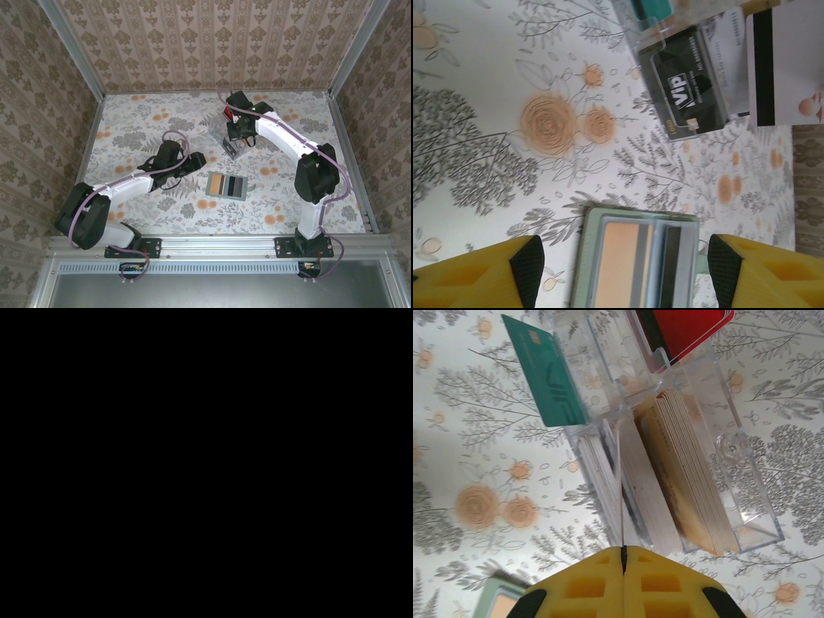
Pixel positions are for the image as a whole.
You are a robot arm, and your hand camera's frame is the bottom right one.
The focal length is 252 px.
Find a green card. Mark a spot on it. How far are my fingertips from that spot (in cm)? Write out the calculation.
Where the fingertips would meet: pixel (623, 559), depth ≈ 9.3 cm
Green card: pixel (544, 372), depth ≈ 19.3 cm
Forward = object depth − fingertip depth = 19.3 − 9.3 = 10.0 cm
Right of the fingertips ≈ -6.0 cm
Down from the fingertips ≈ -10.7 cm
Distance = √(forward² + right² + down²) = √(10.0² + (-6.0)² + (-10.7)²) = 15.8 cm
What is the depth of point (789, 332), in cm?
21.3
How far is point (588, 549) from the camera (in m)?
0.23
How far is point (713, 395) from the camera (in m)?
0.22
